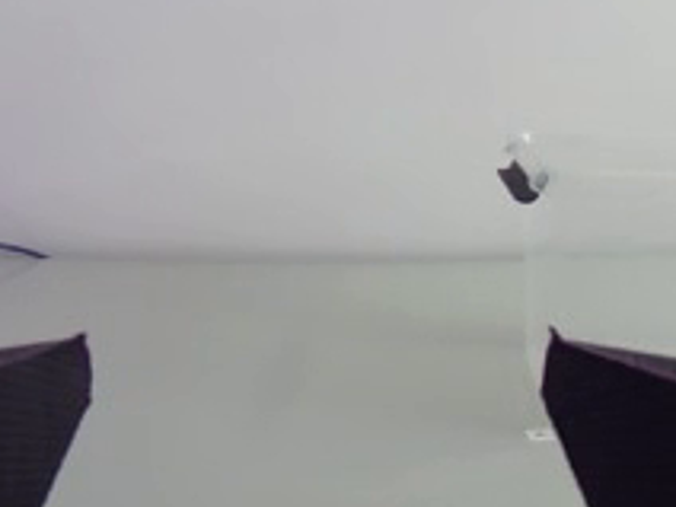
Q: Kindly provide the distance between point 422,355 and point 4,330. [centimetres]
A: 37.0 cm
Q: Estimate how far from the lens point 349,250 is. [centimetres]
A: 82.9 cm
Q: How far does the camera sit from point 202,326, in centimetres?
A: 63.3 cm
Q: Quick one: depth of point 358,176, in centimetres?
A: 80.3 cm
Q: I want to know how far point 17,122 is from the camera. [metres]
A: 0.776 m
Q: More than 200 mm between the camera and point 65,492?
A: yes
